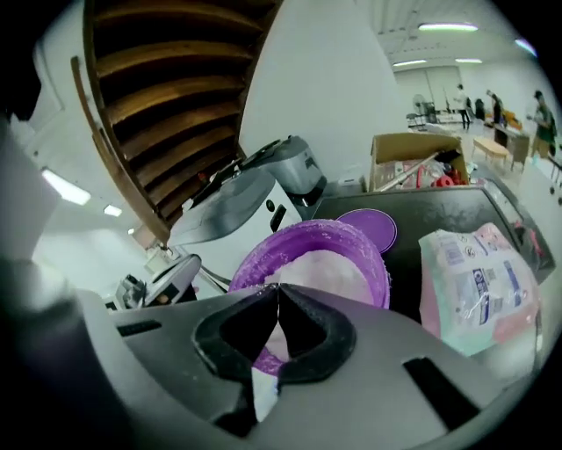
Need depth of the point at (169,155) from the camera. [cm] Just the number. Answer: 89.3
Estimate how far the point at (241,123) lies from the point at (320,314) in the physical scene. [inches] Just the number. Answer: 70.2
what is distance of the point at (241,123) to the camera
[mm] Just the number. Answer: 1306
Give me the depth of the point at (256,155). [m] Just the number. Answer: 0.900
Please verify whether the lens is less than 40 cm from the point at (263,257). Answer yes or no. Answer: yes
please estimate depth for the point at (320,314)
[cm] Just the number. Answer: 6.3
